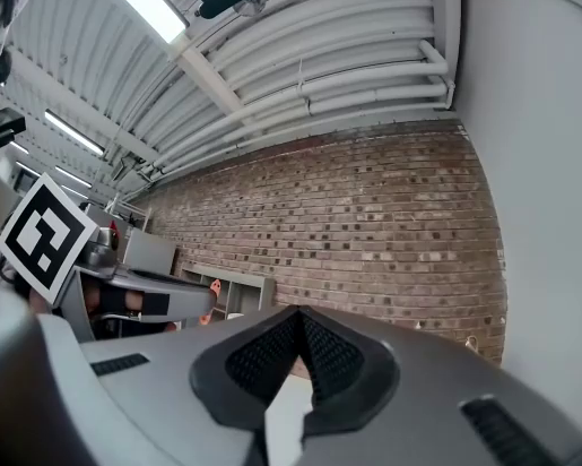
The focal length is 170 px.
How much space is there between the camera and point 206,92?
111.0cm

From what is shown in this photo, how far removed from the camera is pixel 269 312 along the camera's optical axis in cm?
9.9

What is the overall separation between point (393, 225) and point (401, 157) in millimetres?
489

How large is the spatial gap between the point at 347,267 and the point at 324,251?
16.5 centimetres

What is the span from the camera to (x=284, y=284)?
1.071 metres

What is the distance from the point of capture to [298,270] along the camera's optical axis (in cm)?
105.4

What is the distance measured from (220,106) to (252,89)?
0.327 metres

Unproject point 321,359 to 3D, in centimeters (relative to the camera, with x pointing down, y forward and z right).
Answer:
(6.9, 8.2, 1.6)

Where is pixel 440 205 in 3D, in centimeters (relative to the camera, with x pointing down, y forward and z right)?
(-14.9, 78.0, 85.6)

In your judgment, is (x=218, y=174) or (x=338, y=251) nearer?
(x=338, y=251)

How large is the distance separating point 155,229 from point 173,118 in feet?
4.986

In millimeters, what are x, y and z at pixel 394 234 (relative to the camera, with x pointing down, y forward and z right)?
(15, 863, 579)

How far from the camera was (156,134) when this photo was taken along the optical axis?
1801 mm

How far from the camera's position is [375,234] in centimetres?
91.1

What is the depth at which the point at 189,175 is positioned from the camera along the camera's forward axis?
2.092 meters

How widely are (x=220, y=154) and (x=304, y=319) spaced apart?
1929mm

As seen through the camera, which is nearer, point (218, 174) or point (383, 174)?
point (383, 174)

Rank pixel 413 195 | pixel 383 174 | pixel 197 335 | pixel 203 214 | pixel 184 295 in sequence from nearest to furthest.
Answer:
pixel 197 335 < pixel 184 295 < pixel 413 195 < pixel 383 174 < pixel 203 214

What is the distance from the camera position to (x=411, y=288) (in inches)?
29.60

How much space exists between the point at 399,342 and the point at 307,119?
4.923 feet

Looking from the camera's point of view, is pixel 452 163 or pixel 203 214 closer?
pixel 452 163

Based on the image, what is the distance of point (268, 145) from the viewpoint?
152.9cm

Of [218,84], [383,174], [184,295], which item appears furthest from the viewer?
[218,84]
